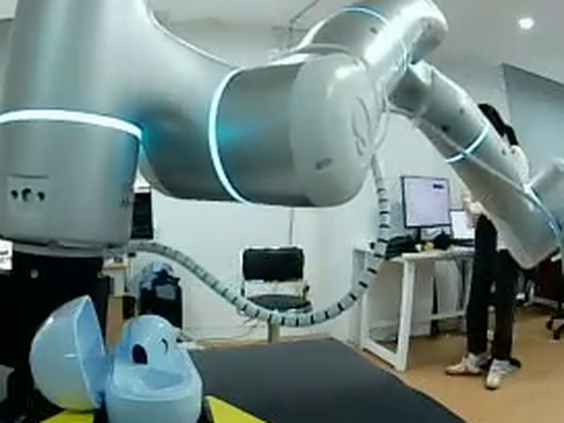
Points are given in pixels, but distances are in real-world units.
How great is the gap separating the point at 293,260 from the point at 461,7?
2374 millimetres

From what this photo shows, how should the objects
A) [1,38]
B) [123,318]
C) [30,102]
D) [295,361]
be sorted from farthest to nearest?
[1,38]
[123,318]
[295,361]
[30,102]

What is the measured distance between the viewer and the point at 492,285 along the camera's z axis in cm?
247.5

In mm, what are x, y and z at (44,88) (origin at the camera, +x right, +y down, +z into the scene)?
(-131, -74, 216)

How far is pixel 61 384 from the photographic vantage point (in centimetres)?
9.1

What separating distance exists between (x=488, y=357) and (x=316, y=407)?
2.351 meters

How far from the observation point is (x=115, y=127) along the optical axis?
0.793 feet

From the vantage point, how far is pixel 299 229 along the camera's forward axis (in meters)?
3.099

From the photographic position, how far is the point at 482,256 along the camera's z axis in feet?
8.095

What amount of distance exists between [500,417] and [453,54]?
123.39 inches

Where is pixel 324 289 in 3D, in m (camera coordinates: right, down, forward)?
(0.317, 0.545, 3.109)

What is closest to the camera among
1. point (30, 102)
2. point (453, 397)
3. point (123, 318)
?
point (30, 102)

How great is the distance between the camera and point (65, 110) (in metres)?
0.220

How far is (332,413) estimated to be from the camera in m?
0.503

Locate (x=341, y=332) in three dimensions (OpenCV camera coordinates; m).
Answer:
(0.461, 0.864, 3.108)

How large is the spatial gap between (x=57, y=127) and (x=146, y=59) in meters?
0.071

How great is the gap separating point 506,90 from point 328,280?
2.817 m

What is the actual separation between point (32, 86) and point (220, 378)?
1.694ft

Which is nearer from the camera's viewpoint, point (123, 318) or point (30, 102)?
point (30, 102)

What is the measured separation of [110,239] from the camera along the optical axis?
24.5 cm

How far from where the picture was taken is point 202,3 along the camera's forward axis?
9.423 feet

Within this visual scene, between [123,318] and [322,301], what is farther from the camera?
[322,301]

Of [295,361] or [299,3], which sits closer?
[295,361]
